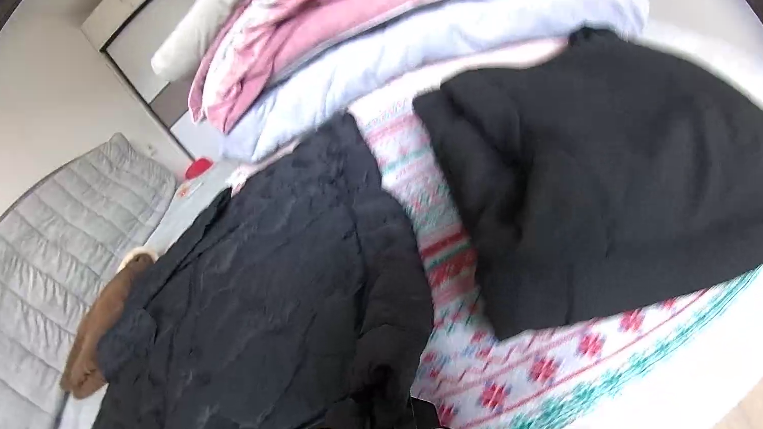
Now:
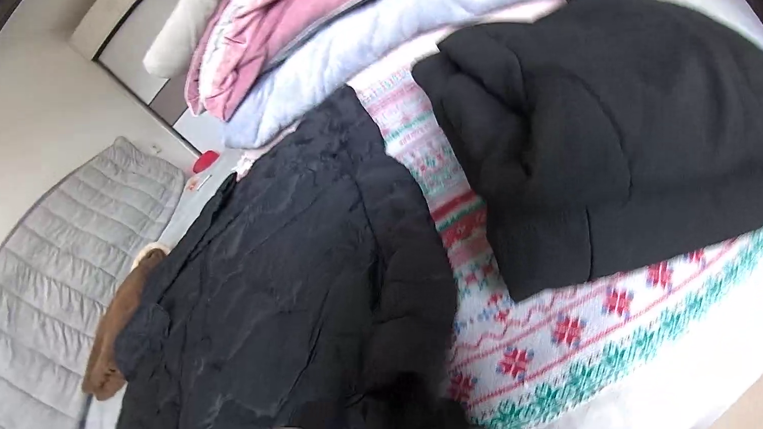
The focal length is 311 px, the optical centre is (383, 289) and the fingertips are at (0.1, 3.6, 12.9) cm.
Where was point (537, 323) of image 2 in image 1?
[516, 361]
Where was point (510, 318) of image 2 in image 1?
[491, 355]
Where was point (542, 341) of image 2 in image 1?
[519, 378]
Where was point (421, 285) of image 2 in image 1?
[401, 304]
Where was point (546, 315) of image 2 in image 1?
[524, 354]
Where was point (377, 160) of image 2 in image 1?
[372, 191]
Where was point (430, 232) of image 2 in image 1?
[414, 259]
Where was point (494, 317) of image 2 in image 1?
[476, 354]
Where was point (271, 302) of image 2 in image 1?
[263, 321]
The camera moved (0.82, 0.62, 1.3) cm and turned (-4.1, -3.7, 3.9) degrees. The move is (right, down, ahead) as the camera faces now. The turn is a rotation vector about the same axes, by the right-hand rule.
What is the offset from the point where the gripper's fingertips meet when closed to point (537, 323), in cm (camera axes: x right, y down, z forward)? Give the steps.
Match in image 1: (516, 361)
Lens distortion: small
With the camera's turn undone = (516, 361) rotated by (4.1, 3.7, -3.9) degrees = (542, 330)
Parallax in y = 330 − 323 = 7 px, too small to triangulate
Depth ≈ 14.2 cm
Right of the camera ≈ 7.8 cm
Down from the camera ≈ 1.7 cm
From the fingertips = (right, down, depth) − fingertips = (7.8, 1.7, 14.2) − (0.1, 3.6, 12.9) = (7.7, -1.9, 1.3) cm
Would closing now pinch that exact spot? no
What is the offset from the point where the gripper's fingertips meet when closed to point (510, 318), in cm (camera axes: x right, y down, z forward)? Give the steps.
Match in image 1: (491, 355)
Lens distortion: small
With the camera's turn undone = (491, 355) rotated by (4.1, 3.7, -3.9) degrees = (516, 325)
Parallax in y = 325 − 318 = 7 px, too small to triangulate
Depth ≈ 15.3 cm
Right of the camera ≈ 6.7 cm
Down from the camera ≈ 1.5 cm
From the fingertips = (right, down, depth) − fingertips = (6.7, 1.5, 15.3) − (0.1, 3.6, 12.9) = (6.6, -2.1, 2.4) cm
Would closing now pinch that exact spot? no
